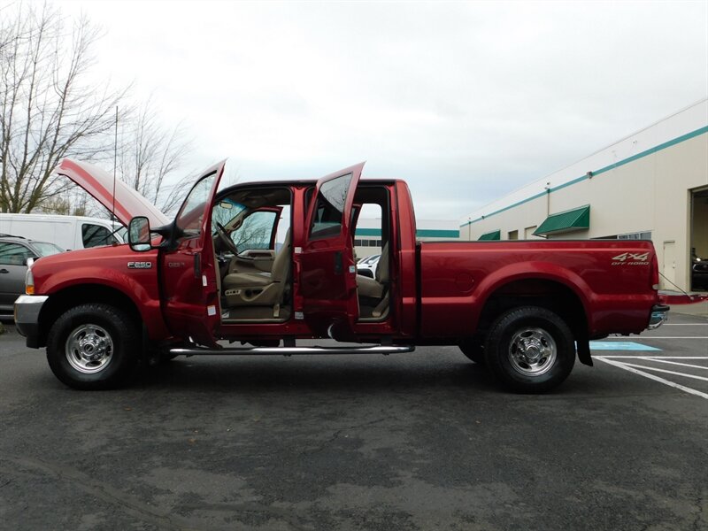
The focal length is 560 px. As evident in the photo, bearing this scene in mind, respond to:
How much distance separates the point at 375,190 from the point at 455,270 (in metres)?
1.19

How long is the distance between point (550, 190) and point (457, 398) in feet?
87.3

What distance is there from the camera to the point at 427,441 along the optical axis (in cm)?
408

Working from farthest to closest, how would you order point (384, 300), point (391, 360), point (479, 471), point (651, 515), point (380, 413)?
point (391, 360)
point (384, 300)
point (380, 413)
point (479, 471)
point (651, 515)

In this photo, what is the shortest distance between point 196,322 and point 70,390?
153cm

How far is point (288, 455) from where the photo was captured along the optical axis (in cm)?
379

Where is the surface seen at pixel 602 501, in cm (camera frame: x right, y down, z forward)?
(138, 131, 310)

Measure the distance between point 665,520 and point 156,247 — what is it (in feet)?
15.1

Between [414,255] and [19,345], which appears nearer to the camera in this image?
[414,255]

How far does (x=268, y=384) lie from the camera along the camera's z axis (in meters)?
5.86

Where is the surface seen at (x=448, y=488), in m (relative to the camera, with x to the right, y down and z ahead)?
(0.55, 1.31, 3.26)

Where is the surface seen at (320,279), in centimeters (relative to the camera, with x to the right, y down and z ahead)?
(-30, 12, 505)

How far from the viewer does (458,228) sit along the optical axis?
53938 millimetres

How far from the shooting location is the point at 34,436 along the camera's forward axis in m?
4.09

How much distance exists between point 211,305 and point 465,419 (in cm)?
245

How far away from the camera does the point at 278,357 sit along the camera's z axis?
7457 mm

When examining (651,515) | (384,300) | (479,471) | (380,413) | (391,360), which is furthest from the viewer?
(391,360)

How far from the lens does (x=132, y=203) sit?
1075 cm

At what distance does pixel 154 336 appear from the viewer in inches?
214

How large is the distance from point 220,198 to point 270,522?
3646 mm

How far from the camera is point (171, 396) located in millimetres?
5320

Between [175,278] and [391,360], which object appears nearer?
[175,278]

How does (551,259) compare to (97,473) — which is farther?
(551,259)
